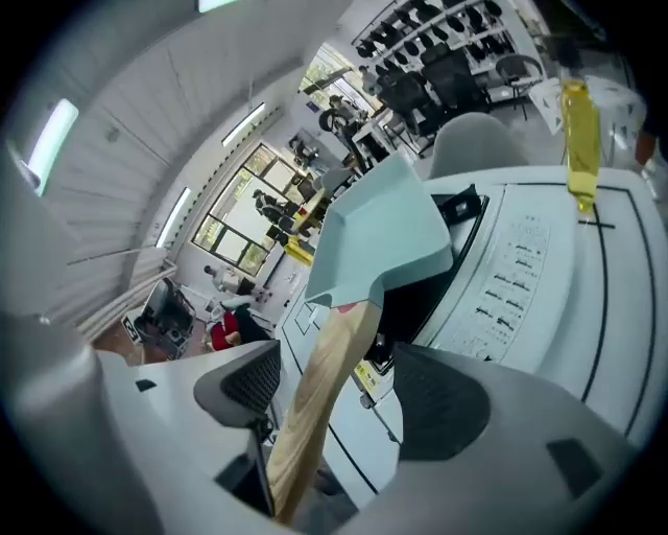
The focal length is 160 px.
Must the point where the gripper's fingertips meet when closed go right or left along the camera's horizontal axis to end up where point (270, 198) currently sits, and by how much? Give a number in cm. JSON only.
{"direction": "left", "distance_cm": 128.0}

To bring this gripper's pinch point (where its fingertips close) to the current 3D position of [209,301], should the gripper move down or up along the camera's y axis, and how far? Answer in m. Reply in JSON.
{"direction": "down", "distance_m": 0.699}

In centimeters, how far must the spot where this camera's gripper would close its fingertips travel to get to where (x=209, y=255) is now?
502.5

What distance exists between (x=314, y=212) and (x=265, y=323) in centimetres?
211.7

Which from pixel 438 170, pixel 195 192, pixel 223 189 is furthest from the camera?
pixel 223 189

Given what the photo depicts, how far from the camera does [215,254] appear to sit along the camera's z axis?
12.764 feet

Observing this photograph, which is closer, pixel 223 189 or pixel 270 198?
pixel 270 198

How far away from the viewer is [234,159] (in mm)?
3333

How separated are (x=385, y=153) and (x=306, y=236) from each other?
2.483 metres

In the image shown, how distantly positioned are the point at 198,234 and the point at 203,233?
0.125m

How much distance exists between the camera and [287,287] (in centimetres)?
310.5

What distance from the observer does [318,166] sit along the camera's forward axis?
331.1 cm

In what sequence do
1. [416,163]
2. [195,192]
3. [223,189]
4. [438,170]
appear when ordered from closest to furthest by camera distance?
[438,170] → [416,163] → [195,192] → [223,189]

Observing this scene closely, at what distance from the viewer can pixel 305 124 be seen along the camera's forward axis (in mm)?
3669

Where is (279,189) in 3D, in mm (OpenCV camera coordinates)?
(-1666, -2320, 4332)

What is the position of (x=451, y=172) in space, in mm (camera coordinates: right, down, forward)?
(426, -341, 444)

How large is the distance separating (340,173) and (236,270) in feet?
13.381

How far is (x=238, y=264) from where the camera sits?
14.010 feet

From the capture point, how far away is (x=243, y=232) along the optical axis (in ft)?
13.670

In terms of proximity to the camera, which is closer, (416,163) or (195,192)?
(416,163)

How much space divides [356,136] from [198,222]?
4368mm

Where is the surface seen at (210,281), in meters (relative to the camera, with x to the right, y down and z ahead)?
(-3.527, 0.430, 3.786)

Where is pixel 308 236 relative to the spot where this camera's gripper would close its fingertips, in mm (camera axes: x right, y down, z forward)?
(-599, -748, 3494)

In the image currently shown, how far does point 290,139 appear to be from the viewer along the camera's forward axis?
11.736ft

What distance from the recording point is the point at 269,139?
11.658ft

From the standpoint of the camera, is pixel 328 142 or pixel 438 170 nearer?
pixel 438 170

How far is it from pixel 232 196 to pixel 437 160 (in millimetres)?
4933
